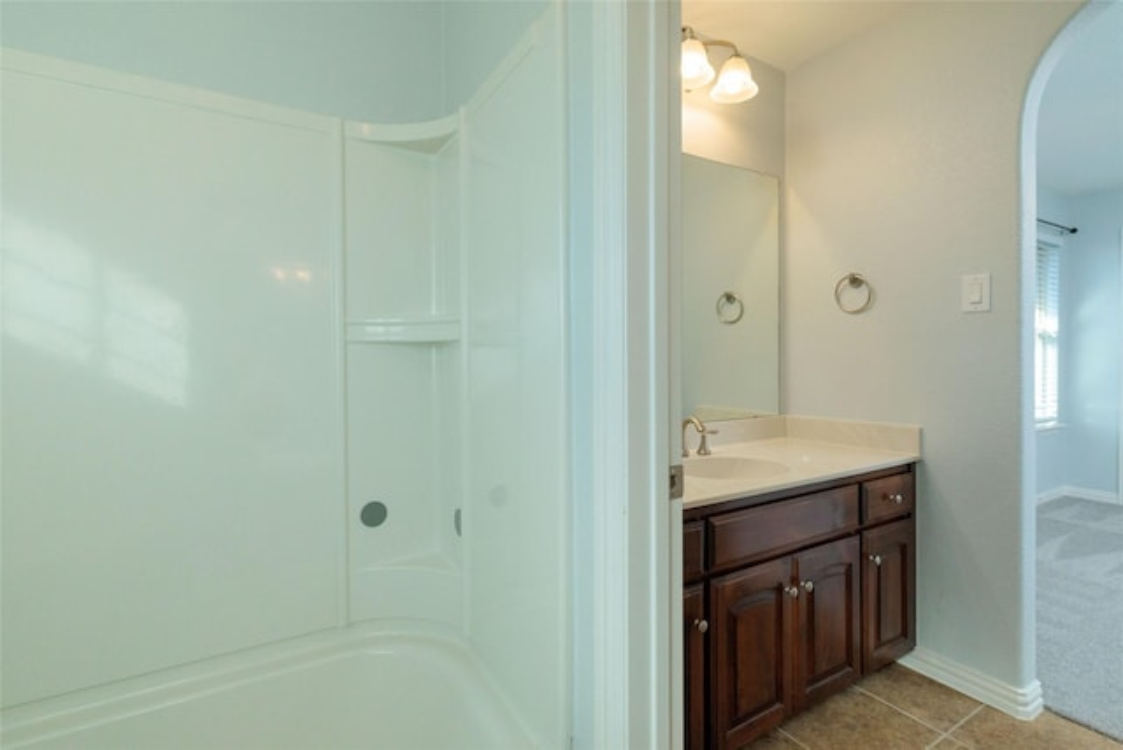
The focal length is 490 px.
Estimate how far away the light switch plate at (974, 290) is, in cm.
164.3
